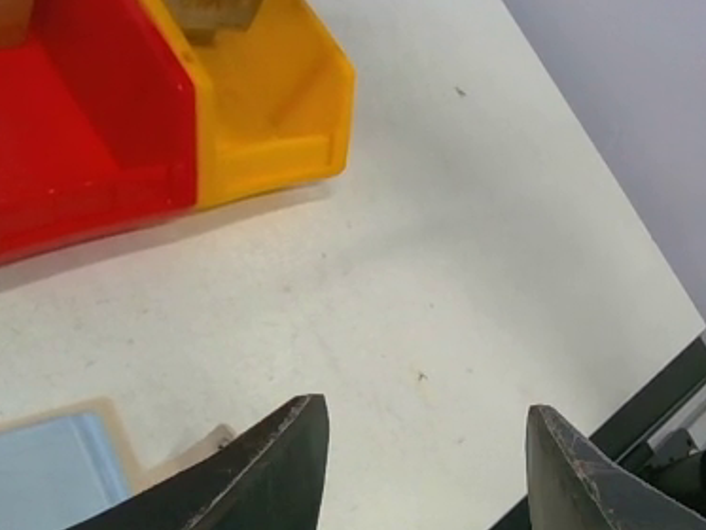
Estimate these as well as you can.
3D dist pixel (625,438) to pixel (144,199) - 41.8 centimeters
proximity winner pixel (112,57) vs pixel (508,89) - Pixel (112,57)
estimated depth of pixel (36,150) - 41.2 centimeters
